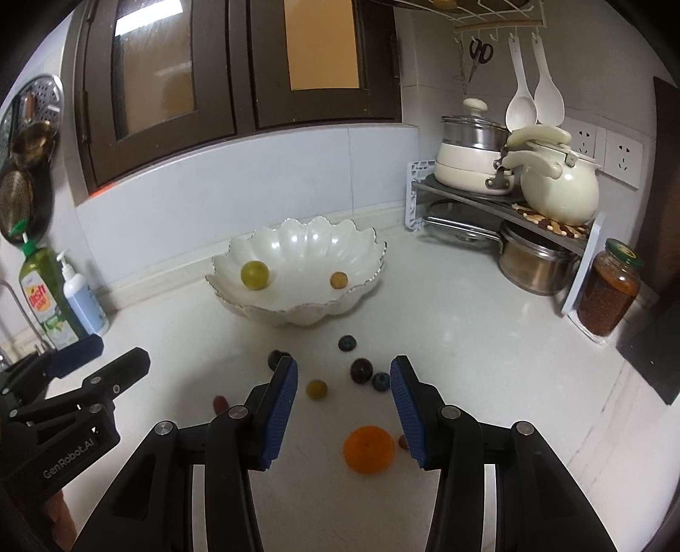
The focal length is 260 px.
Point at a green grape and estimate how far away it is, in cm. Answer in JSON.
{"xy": [253, 273], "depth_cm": 40.7}
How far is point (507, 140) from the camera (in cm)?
33.9
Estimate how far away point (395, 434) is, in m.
0.229
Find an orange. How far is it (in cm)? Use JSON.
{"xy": [369, 447], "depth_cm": 19.1}
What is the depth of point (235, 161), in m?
0.414
